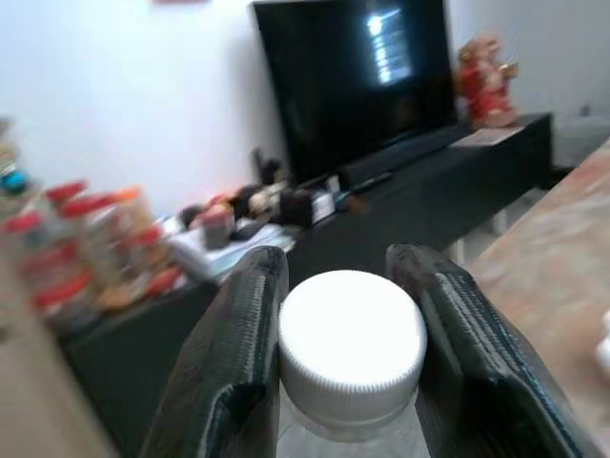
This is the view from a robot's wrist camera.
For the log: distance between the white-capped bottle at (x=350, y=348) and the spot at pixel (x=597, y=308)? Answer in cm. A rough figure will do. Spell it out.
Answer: thirty-six centimetres
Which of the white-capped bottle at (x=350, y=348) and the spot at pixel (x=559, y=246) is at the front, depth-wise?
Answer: the white-capped bottle at (x=350, y=348)
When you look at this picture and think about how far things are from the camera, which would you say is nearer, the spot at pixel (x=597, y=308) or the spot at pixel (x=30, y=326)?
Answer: the spot at pixel (x=597, y=308)
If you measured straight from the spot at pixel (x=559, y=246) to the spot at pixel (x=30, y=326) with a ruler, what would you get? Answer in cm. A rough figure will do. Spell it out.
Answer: eighty-eight centimetres
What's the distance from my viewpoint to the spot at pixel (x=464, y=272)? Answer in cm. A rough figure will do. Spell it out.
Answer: eight centimetres
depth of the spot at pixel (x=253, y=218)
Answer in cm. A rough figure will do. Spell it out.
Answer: one hundred thirty-one centimetres
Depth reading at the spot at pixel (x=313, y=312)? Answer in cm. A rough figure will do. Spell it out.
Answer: seven centimetres
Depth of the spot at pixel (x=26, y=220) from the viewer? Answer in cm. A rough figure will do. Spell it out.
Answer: eighty centimetres
